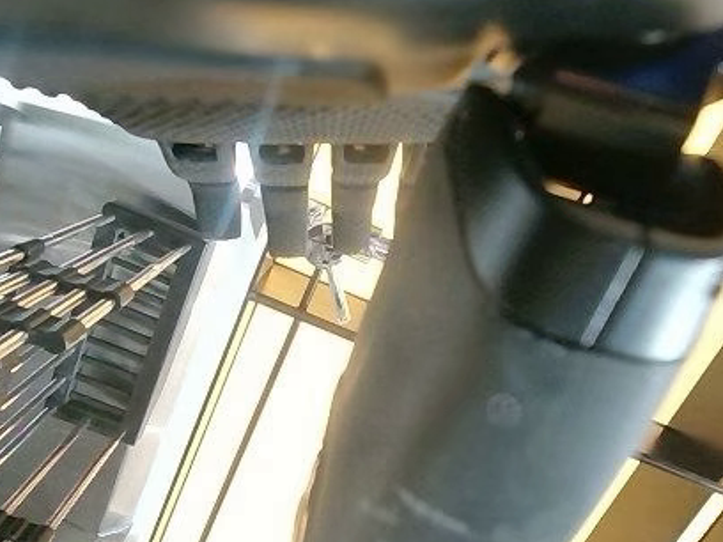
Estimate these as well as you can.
Depth reading at the surface at (424, 128), in centimeters? Roughly is fine. Don't use digits. -> Eight centimetres
the camera and the surface at (431, 105) less than 10 centimetres apart? (yes/no) -> Yes
Depth of the surface at (397, 376) from the viewer, in centimeters? Roughly is fine. Don't use digits. -> Six centimetres
Between the surface at (397, 376) and the surface at (431, 105), how far is it, in centimeters? Roughly is fine. Don't use digits. -> Four centimetres
